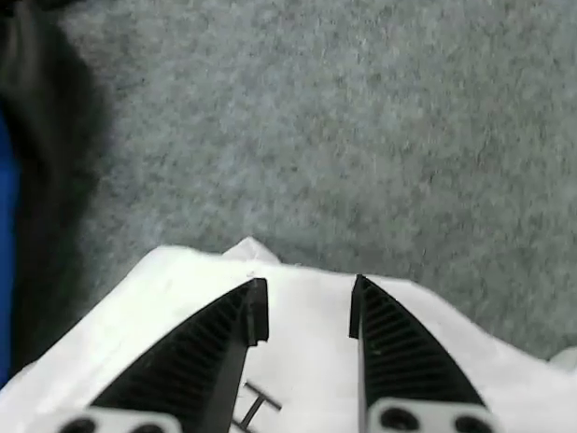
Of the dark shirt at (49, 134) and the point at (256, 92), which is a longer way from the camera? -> point at (256, 92)
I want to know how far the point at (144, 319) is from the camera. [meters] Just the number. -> 0.181
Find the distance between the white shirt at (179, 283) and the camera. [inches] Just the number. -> 7.3
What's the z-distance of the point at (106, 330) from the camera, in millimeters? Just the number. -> 180
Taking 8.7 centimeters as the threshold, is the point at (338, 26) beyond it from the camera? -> Yes
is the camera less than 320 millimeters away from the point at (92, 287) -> Yes
